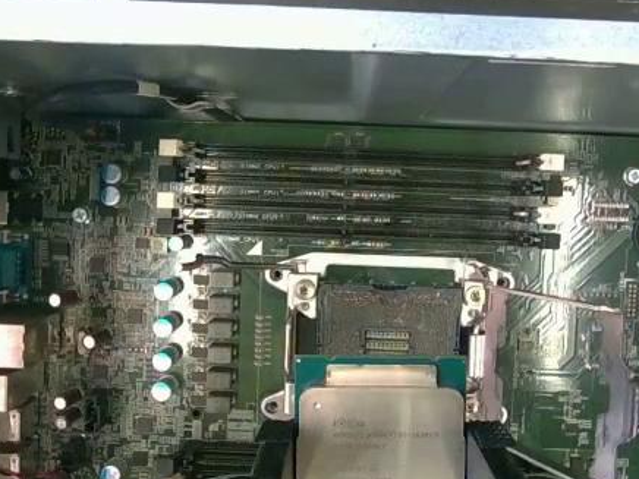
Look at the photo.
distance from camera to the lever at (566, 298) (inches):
9
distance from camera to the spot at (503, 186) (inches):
9
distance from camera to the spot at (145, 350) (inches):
10
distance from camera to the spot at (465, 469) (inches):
6
